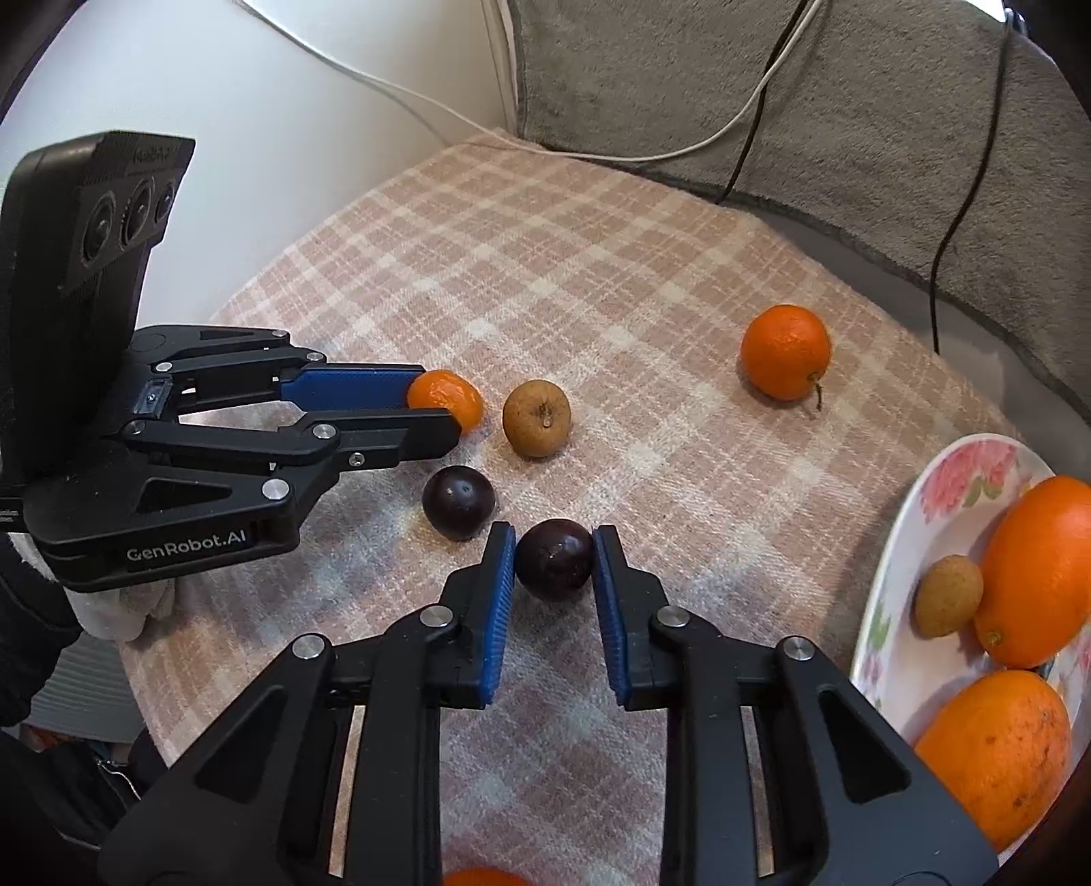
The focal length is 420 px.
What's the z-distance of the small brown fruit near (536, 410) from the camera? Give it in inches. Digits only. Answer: 6
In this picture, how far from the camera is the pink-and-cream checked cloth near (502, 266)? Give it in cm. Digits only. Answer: 21
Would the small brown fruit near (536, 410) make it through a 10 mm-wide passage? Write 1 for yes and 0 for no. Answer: 0
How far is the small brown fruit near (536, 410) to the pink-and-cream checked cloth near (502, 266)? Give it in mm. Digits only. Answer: 106
